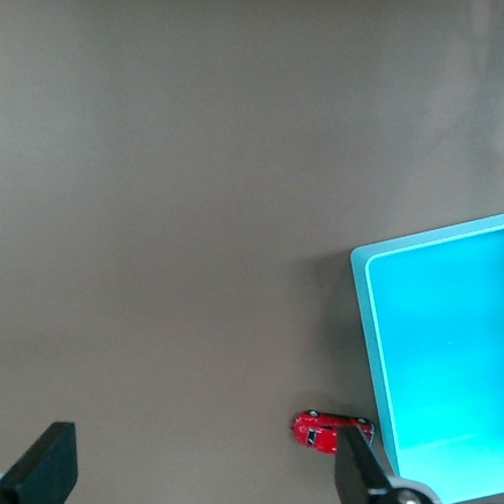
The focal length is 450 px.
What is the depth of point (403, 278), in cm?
55.0
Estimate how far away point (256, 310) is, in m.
0.56
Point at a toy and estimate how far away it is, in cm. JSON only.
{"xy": [314, 428], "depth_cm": 56.7}
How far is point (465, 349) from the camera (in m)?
0.57
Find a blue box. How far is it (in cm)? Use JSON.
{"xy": [480, 308], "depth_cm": 56.4}
